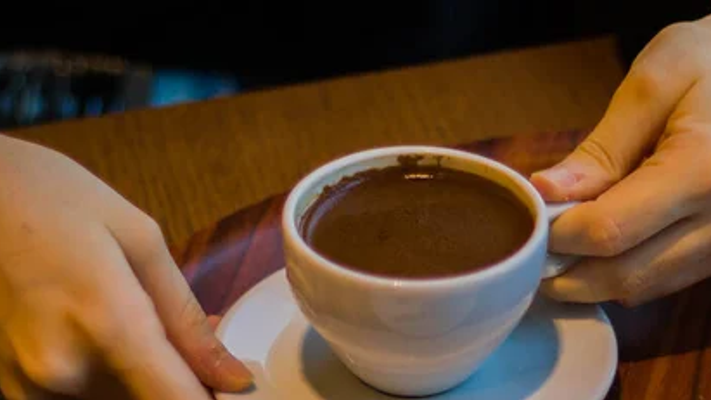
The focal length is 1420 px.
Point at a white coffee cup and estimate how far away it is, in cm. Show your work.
Pixel: (417, 309)
Endpoints: (296, 298), (570, 264)
Apparent size = √((570 − 296)² + (298 − 264)²) = 276 px
Actual size ≈ 9.5 cm
Distance from the camera = focal length × actual size ÷ apparent size = 1420 × 9.5 ÷ 276 = 48.9 cm
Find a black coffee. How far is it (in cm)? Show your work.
Pixel: (416, 222)
Endpoints: (301, 222), (531, 222)
Apparent size = 531 − 301 = 230 px
Actual size ≈ 8.5 cm
Distance from the camera = focal length × actual size ÷ apparent size = 1420 × 8.5 ÷ 230 = 52.5 cm
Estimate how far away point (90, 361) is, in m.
0.483
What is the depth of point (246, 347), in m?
0.541
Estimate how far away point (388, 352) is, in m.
0.494
